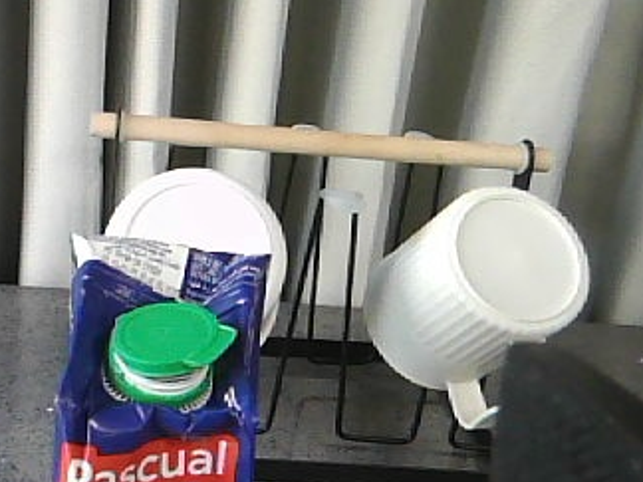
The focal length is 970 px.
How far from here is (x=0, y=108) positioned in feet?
2.102

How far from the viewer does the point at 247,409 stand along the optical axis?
0.868ft

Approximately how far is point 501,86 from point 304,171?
0.482 feet

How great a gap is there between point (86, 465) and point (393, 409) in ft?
1.194

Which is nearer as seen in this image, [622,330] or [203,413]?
[203,413]

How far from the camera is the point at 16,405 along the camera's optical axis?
1.805 ft

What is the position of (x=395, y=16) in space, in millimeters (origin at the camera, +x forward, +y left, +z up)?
(639, -49, 147)

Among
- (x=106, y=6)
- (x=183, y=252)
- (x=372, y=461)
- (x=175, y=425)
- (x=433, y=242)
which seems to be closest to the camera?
(x=175, y=425)

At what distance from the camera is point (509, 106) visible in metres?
0.672

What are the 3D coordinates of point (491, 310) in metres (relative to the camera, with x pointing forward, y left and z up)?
(0.457, -0.076, -0.031)

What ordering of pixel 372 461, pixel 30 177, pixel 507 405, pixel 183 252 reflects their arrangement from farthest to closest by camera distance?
pixel 30 177, pixel 372 461, pixel 183 252, pixel 507 405

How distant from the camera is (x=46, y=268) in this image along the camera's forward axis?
677 millimetres

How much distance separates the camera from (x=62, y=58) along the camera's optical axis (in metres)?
0.605

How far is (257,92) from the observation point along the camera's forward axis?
645 mm

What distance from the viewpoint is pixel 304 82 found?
679 millimetres

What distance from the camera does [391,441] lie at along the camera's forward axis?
1.848 feet

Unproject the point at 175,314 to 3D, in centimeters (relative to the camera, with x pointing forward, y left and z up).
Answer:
(27.6, 4.2, -2.1)

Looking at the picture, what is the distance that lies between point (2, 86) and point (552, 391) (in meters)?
0.599

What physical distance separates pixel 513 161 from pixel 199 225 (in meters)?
0.184

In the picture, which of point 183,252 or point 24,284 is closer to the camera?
point 183,252

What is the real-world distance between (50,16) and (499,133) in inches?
12.27
